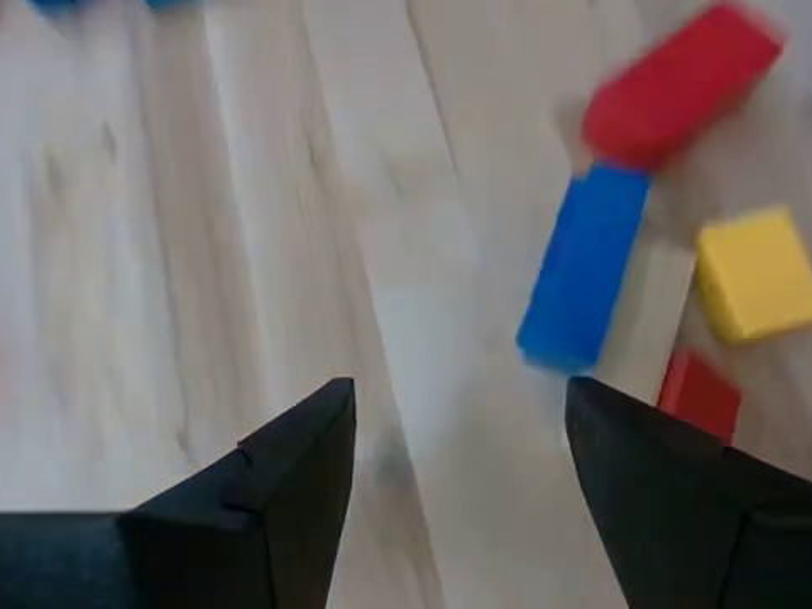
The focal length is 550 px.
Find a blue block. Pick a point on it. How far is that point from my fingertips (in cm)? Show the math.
Where the fingertips would meet: at (460, 405), depth ≈ 11.0 cm
Blue block: at (576, 293), depth ≈ 16.7 cm
Ahead = object depth - fingertip depth = 16.7 - 11.0 = 5.7 cm
Right of the fingertips ≈ 4.1 cm
Down from the fingertips ≈ -2.4 cm
Straight-line distance = √(ahead² + right² + down²) = √(5.7² + 4.1² + (-2.4)²) = 7.4 cm
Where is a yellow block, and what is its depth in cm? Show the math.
Pixel: (760, 281)
Opposite edges: (740, 218), (775, 331)
Apparent span = √((775 - 740)² + (331 - 218)²) = 118 px
Real span ≈ 3.8 cm
Distance from the camera = focal length · real span / apparent span = 550 · 3.8 / 118 = 17.7 cm
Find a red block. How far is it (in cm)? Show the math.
Pixel: (653, 107)
Opposite edges: (652, 49), (709, 123)
Apparent span = √((709 - 652)² + (123 - 49)²) = 93 px
Real span ≈ 3.2 cm
Distance from the camera = focal length · real span / apparent span = 550 · 3.2 / 93 = 18.9 cm
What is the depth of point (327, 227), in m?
0.213
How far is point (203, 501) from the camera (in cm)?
6.0
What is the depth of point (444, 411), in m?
0.192
